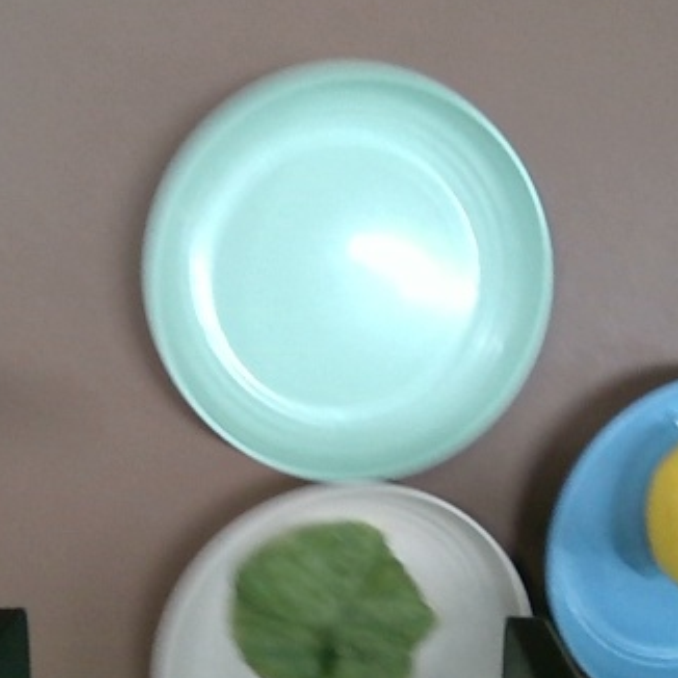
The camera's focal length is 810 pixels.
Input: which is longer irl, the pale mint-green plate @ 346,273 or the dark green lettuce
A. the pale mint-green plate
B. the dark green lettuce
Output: A
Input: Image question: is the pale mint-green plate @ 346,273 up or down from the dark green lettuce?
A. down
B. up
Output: B
